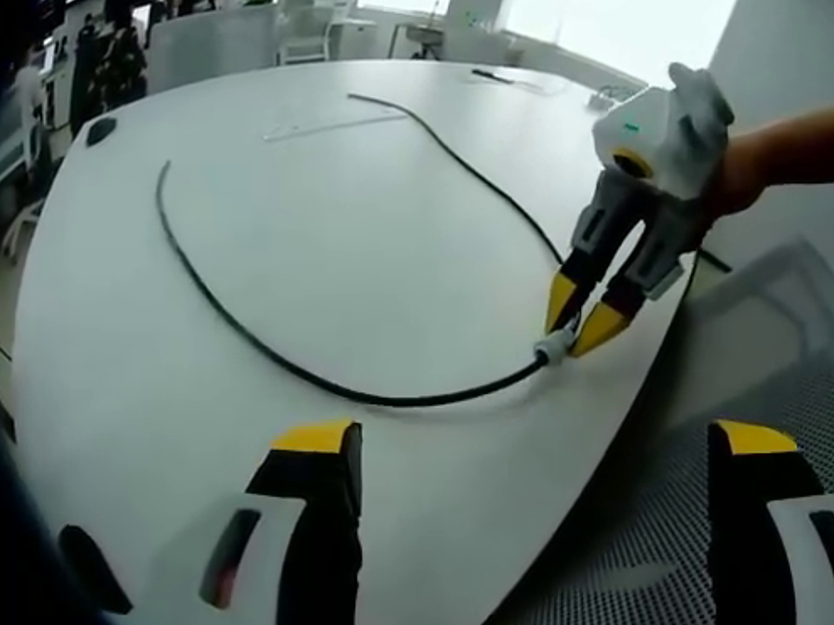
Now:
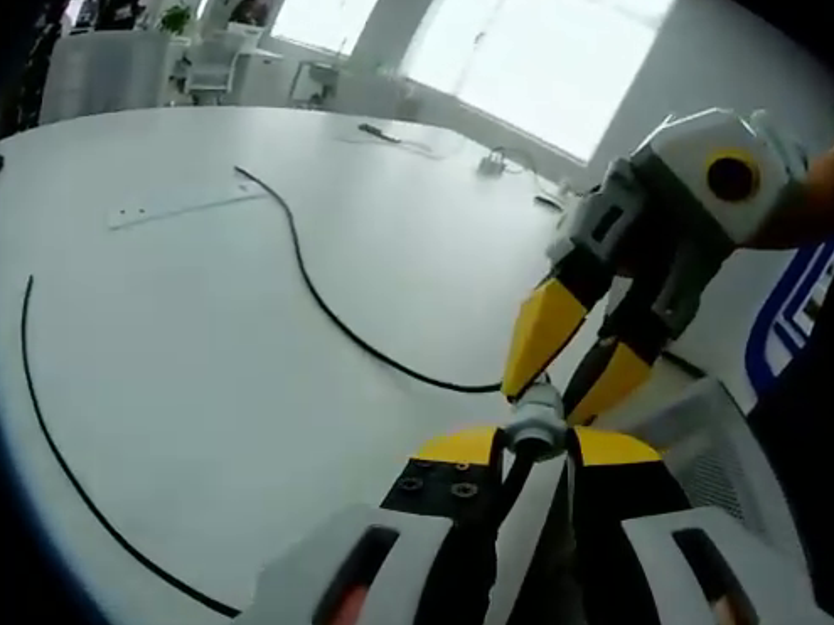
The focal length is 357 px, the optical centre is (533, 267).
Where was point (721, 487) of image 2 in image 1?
[803, 306]
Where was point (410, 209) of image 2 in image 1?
[534, 129]
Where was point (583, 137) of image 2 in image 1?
hidden
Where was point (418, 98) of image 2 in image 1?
[520, 48]
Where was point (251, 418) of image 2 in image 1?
[421, 246]
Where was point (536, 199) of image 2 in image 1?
hidden
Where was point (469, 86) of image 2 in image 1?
[567, 34]
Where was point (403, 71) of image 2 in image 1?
[501, 25]
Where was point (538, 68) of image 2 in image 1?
[633, 13]
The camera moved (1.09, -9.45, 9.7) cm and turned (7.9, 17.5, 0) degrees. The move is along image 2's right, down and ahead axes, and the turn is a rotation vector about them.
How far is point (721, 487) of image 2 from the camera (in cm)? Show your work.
Match in image 1: (803, 306)
Lens distortion: too large to triangulate
Estimated depth ≈ 20.6 cm
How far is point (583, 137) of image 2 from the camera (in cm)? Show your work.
Match in image 1: hidden, so can't triangulate
Estimated depth ≈ 232.5 cm
